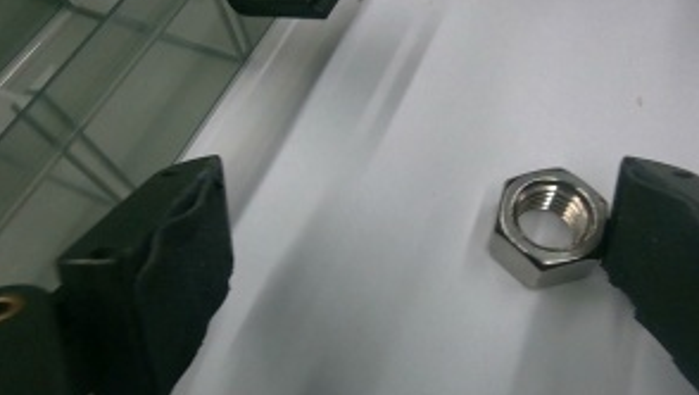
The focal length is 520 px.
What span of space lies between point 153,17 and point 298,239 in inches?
2.09

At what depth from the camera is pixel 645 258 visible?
8.3 centimetres

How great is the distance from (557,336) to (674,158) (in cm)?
5.2

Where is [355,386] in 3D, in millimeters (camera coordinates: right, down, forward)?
(1, 37, 100)

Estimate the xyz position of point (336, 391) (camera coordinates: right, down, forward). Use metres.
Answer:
(-0.002, 0.038, 0.100)

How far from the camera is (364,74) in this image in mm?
136

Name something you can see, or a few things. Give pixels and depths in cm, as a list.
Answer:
- steel hex nut (550, 224): 11.0 cm

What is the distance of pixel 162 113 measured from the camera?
4.56 inches

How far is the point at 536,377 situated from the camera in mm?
96

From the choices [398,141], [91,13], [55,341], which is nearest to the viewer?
[55,341]

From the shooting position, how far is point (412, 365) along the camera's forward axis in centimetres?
10.1

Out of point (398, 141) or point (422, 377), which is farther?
point (398, 141)

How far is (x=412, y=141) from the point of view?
0.409ft

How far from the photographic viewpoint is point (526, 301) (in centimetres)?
10.3

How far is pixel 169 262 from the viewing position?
74mm

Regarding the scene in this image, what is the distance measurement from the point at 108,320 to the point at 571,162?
98mm

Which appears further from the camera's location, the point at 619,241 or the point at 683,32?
the point at 683,32

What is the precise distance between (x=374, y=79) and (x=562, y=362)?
81 mm
